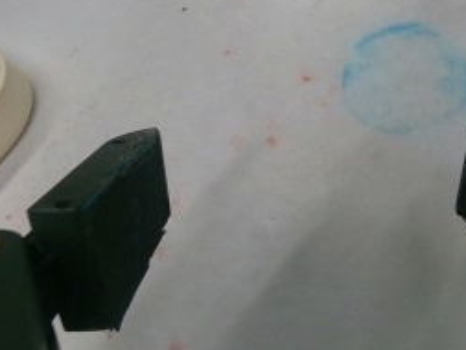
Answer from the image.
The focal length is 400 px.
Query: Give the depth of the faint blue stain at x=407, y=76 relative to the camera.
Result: Roughly 0.143 m.
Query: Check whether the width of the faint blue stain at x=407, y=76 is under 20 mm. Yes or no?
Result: No.
